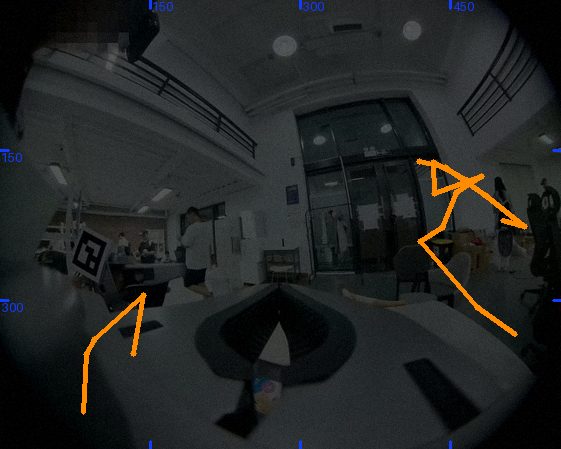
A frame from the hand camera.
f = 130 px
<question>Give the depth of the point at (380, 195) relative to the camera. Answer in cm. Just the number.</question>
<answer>244</answer>
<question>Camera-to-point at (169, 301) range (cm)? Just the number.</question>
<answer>208</answer>
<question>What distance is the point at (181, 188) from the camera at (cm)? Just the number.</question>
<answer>332</answer>
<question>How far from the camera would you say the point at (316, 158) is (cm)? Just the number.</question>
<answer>304</answer>
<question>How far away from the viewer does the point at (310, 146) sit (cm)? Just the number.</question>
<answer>313</answer>
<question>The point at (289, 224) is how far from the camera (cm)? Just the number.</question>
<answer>291</answer>
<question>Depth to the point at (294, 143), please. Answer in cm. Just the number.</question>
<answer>300</answer>
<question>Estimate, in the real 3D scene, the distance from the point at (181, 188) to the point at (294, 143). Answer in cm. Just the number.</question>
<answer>343</answer>
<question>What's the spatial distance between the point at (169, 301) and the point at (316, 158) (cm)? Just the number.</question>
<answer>471</answer>
